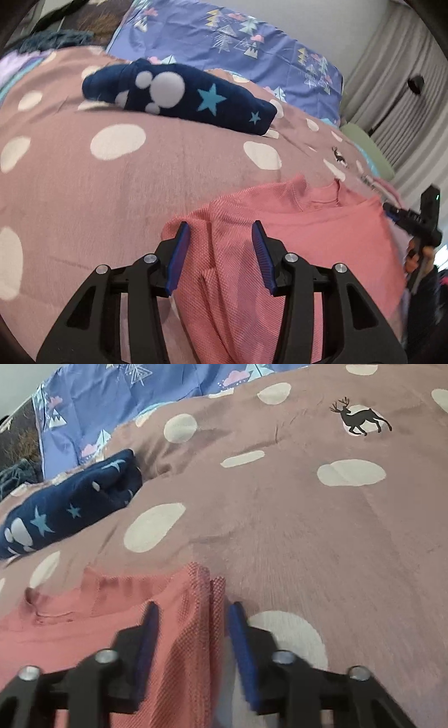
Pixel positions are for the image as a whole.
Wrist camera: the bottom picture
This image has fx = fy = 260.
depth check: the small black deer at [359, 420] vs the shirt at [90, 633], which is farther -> small black deer
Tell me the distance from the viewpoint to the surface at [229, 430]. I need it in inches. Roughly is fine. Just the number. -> 17
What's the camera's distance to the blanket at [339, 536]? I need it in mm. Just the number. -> 154
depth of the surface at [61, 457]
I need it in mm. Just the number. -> 817
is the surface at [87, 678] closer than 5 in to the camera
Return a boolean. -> true
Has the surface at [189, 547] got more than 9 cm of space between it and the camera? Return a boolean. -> true
